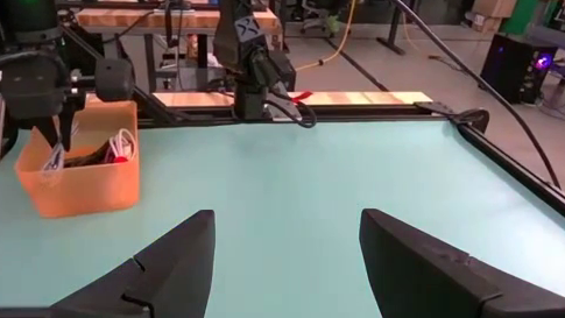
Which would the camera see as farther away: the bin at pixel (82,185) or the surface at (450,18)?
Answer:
Ranking the bin at pixel (82,185) and the surface at (450,18) by depth, the farther comes out as the surface at (450,18).
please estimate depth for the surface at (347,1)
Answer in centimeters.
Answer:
The range from the camera to the surface at (347,1) is 372.2 cm.
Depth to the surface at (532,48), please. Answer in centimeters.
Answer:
The camera sees the surface at (532,48) at a depth of 282.4 cm.
